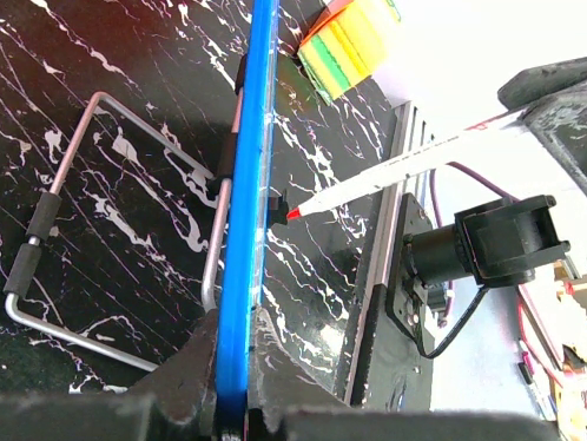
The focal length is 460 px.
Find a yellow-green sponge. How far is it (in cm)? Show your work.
Position in the image: (348, 34)
Endpoints: (330, 13), (377, 67)
Apparent size = √((377 - 330)² + (67 - 13)²) = 72 px
Actual size ≈ 7.9 cm
Depth = focal length · actual size / apparent size = 460 · 7.9 / 72 = 50.5 cm
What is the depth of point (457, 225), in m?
0.493
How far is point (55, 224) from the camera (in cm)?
25.0
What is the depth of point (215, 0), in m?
0.415
